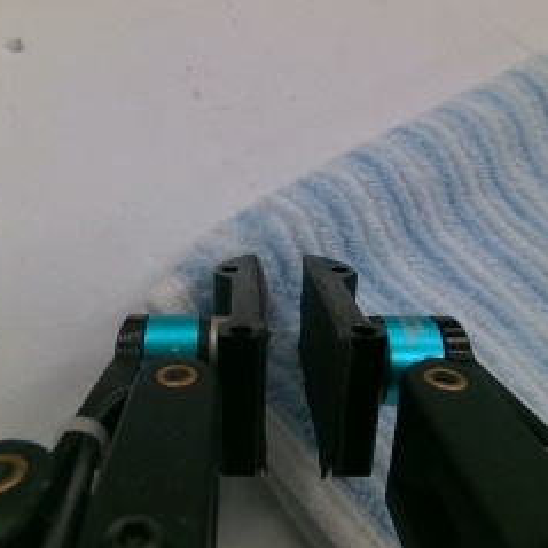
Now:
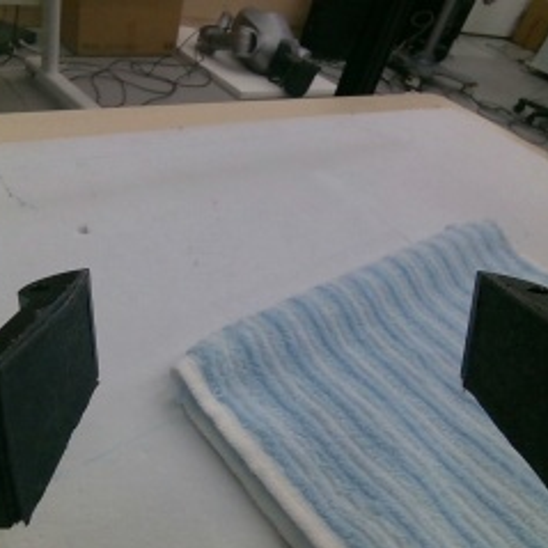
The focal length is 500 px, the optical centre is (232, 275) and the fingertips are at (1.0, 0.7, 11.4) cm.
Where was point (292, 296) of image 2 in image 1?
[355, 148]
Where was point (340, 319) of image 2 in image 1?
[436, 190]
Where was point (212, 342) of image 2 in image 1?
[216, 246]
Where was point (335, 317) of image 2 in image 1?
[429, 186]
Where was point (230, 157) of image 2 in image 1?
out of view
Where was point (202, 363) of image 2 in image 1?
[193, 284]
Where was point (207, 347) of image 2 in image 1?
[207, 255]
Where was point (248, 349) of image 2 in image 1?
[280, 253]
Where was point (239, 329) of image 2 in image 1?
[265, 216]
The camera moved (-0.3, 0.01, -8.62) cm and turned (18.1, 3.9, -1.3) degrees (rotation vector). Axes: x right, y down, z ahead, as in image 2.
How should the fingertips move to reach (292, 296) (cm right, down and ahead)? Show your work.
Match in image 1: (355, 148)
Lens distortion: small
Without the rotation = (355, 148) rotated by (-18.1, -3.9, 1.3) degrees = (317, 312)
Shift in x = 317 − 292 = 25 px
Pixels from centre = 317 − 232 = 85 px
Depth = (focal length × move right − pixels from centre × move ahead) ÷ shift = (500 × (-0.3) − 85 × (-8.62)) ÷ 25 = (-150 − (-732.7)) ÷ 25 = 582.7 ÷ 25 = 23.3 cm
Right of the camera = (x − centre x) × depth ÷ focal length = (292 − 232) × 23.3 ÷ 500 = 2.8 cm
Down from the camera = (y − centre y) × depth ÷ focal length = (296 − 275) × 23.3 ÷ 500 = 1.0 cm
From the fingertips = (right, down, depth) − fingertips = (2.8, 1.0, 23.3) − (1.0, 0.7, 11.4) = (1.8, 0.3, 11.9) cm
Would the fingertips close on that exact spot? no
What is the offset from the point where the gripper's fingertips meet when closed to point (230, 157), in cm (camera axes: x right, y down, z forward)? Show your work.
Match in image 1: out of view, so can't triangulate
Estimated depth ≈ 35.5 cm
Right of the camera = (x − centre x) × depth ÷ focal length = (230 − 232) × 35.5 ÷ 500 = -0.1 cm
Down from the camera = (y − centre y) × depth ÷ focal length = (157 − 275) × 35.5 ÷ 500 = -8.4 cm
From the fingertips = (right, down, depth) − fingertips = (-0.1, -8.4, 35.5) − (1.0, 0.7, 11.4) = (-1.1, -9.1, 24.1) cm
Would the fingertips close on that exact spot? no
